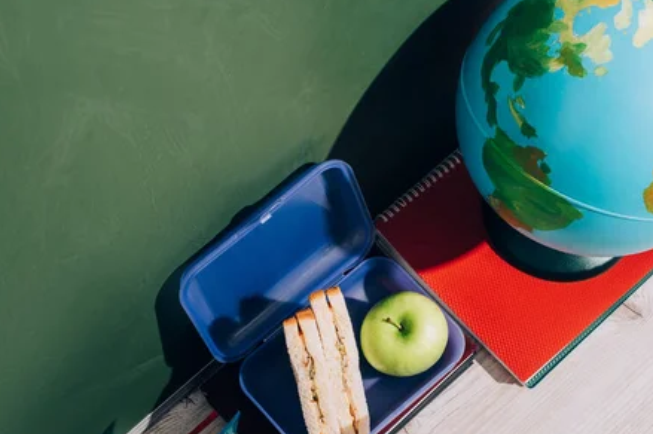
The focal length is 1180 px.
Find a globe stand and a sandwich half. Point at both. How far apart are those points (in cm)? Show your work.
Globe stand: pixel (539, 253), depth ≈ 107.3 cm
Sandwich half: pixel (342, 363), depth ≈ 98.1 cm
Difference in the image plane ≈ 20.1 cm
Depth difference = 107.3 − 98.1 = 9.2 cm
Straight-line distance = √(difference in the image plane² + depth difference²) = √(20.1² + 9.2²) = 22.1 cm
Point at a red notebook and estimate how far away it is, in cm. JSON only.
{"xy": [496, 284], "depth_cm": 108.2}
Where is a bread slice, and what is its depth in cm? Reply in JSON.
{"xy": [335, 366], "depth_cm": 97.8}
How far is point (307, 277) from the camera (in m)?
1.059
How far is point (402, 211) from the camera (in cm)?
111.3
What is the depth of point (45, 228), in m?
0.811
